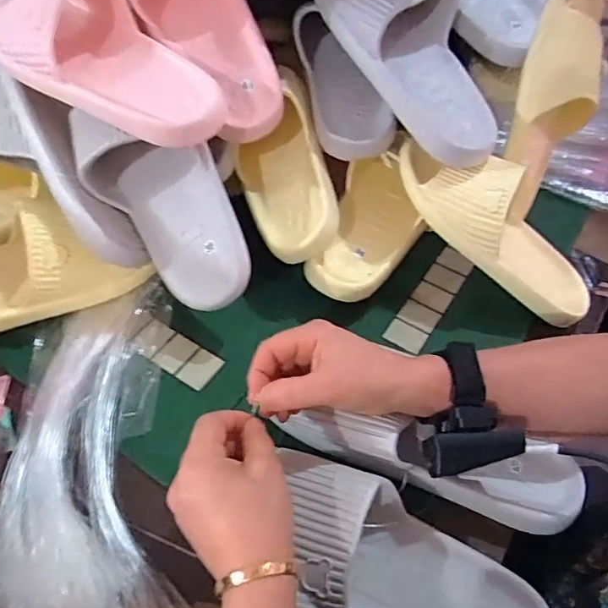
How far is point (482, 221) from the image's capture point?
18.78 inches

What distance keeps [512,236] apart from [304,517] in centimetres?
36.2

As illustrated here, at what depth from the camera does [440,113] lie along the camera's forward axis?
0.484m

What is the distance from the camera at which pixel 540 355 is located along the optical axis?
0.393m

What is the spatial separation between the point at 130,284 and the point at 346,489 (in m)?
0.299

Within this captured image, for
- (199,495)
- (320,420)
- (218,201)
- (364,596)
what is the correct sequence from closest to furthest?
1. (199,495)
2. (364,596)
3. (320,420)
4. (218,201)

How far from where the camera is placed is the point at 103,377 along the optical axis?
0.442 metres

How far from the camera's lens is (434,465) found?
35.7 centimetres

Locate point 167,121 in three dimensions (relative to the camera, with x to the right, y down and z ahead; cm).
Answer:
(-11.1, -14.9, 42.9)

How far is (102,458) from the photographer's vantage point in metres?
0.415

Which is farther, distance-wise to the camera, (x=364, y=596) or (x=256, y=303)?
(x=256, y=303)

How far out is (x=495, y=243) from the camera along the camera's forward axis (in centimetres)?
48.1

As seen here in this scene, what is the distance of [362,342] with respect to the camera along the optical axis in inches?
14.72

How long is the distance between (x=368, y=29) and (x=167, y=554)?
1.622ft

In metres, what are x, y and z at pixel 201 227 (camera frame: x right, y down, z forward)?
(-0.094, -0.069, 0.477)

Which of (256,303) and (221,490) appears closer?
(221,490)

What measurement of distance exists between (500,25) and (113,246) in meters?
0.450

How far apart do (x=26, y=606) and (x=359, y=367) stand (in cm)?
29.0

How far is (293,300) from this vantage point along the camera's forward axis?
518 mm

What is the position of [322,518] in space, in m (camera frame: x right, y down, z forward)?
(0.013, 0.150, 0.340)

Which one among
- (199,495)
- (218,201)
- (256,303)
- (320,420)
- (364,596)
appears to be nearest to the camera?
(199,495)

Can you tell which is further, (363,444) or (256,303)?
(256,303)

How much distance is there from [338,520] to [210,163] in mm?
324
